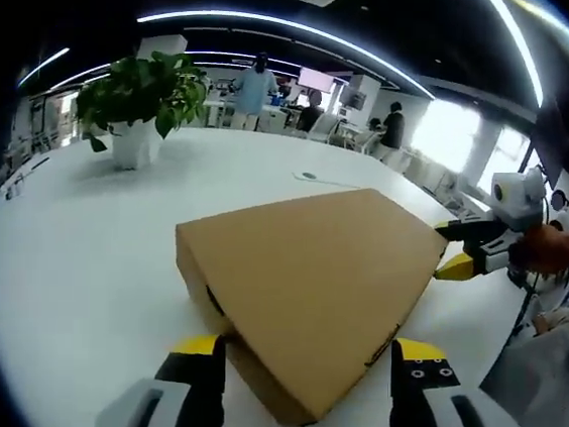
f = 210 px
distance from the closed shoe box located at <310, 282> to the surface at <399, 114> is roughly 3521 mm
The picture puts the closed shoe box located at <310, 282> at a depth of 120 mm.
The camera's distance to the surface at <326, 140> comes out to 2602 mm.
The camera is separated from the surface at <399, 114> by 2723 mm.
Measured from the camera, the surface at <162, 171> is 444 mm away.
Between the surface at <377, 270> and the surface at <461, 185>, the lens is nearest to the surface at <377, 270>.
